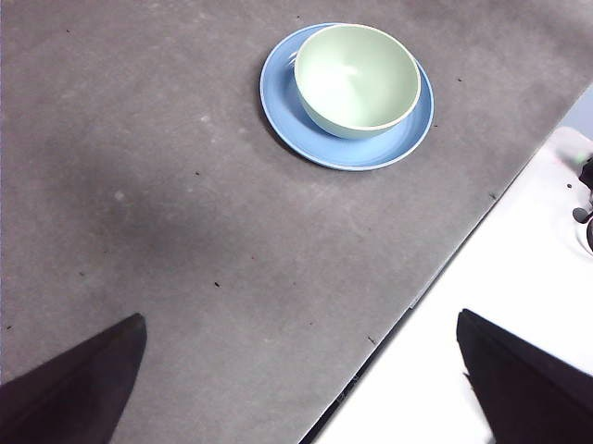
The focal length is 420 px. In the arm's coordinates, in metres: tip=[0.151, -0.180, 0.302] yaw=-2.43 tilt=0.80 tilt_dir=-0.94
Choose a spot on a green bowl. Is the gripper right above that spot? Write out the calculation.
Green bowl: pixel (357, 79)
Where the gripper would land: (279, 388)
Gap right in the picture ≈ 0.087 m
Gap up in the picture ≈ 0.344 m
Picture right, in the arm's axes = (cos(yaw), sin(yaw)) = (cos(-2.43), sin(-2.43)) = (-0.757, -0.653)
Picture up, in the arm's axes = (-sin(yaw), cos(yaw)) = (0.653, -0.757)
Move = gap right · picture right + gap up · picture up = 0.087 · (-0.757, -0.653) + 0.344 · (0.653, -0.757) = (0.159, -0.317) m
Target = tip + move = (0.151, -0.180) + (0.159, -0.317) = (0.310, -0.497) m
Length of the move = √(0.159² + (-0.317)²) = 0.355 m
Lined up (within 0.02 m)? 0.355 ≥ 0.02, so no
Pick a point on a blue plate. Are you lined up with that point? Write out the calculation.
Blue plate: pixel (278, 102)
Where the gripper would land: (279, 388)
Gap right in the picture ≈ -0.007 m
Gap up in the picture ≈ 0.303 m
Picture right, in the arm's axes = (cos(yaw), sin(yaw)) = (cos(-2.43), sin(-2.43)) = (-0.757, -0.653)
Picture up, in the arm's axes = (-sin(yaw), cos(yaw)) = (0.653, -0.757)
Move = gap right · picture right + gap up · picture up = -0.007 · (-0.757, -0.653) + 0.303 · (0.653, -0.757) = (0.203, -0.225) m
Target = tip + move = (0.151, -0.180) + (0.203, -0.225) = (0.354, -0.405) m
Length of the move = √(0.203² + (-0.225)²) = 0.303 m
Lined up (within 0.02 m)? 0.303 ≥ 0.02, so no
